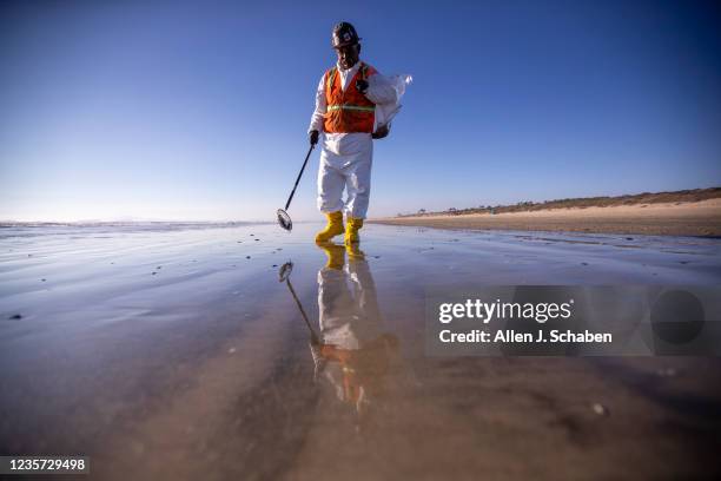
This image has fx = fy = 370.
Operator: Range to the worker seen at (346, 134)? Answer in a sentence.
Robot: The depth is 9.8 feet.
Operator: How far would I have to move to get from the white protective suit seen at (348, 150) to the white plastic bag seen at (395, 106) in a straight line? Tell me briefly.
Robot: Approximately 1.8 feet.
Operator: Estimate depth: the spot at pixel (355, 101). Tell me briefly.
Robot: Roughly 9.8 feet from the viewpoint.
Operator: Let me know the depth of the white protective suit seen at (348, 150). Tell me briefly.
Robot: About 9.9 feet from the camera.
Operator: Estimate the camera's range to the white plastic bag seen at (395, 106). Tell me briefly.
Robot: About 10.1 feet.
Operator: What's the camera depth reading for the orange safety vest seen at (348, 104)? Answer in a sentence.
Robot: It's 9.8 feet away.
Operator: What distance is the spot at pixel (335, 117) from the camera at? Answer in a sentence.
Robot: It's roughly 9.8 feet from the lens.
